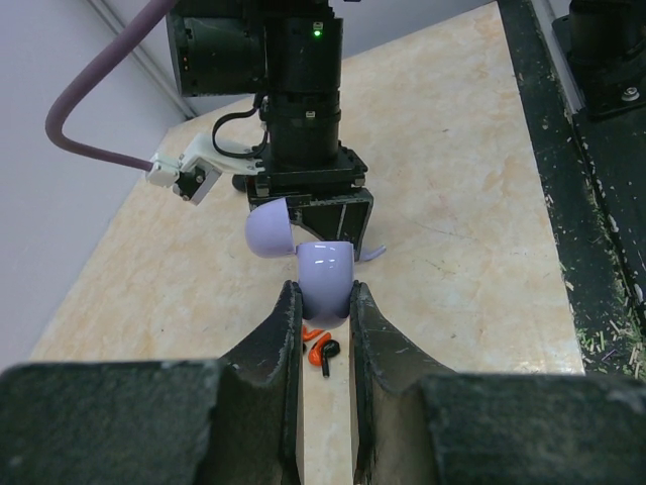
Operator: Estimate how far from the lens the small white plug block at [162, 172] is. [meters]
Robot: about 0.29m
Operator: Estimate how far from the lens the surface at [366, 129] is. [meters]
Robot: about 0.54m
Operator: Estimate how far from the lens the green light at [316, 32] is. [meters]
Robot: about 0.25m
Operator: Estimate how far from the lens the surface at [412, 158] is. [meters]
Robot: about 0.47m
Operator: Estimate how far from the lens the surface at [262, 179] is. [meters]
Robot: about 0.29m
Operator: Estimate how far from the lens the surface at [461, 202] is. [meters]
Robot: about 0.39m
